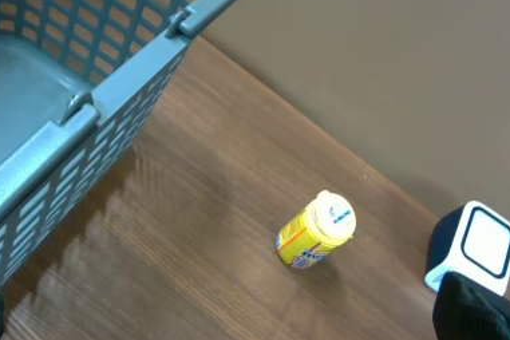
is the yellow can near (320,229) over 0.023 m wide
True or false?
true
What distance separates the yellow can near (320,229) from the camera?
around 46.7 cm
